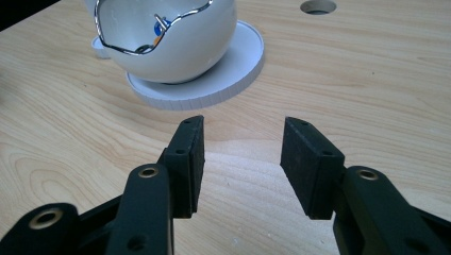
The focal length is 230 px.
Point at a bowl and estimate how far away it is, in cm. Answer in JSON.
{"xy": [165, 37], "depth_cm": 17.6}
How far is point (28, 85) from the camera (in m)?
0.315
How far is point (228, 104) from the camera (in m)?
0.235
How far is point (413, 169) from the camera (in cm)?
16.7
